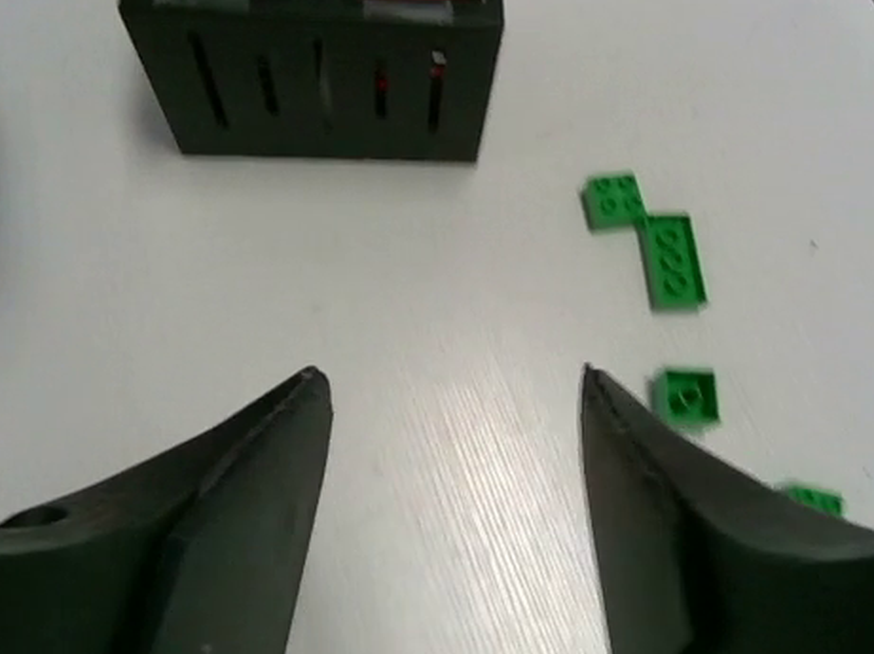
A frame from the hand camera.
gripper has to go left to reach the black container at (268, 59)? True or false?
true
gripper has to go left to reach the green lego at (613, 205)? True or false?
false
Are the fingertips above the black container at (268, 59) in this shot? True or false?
false
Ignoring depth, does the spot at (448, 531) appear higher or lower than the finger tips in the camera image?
lower
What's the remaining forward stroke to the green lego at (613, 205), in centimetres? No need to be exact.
26 cm
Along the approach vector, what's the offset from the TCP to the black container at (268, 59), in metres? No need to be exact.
0.26 m
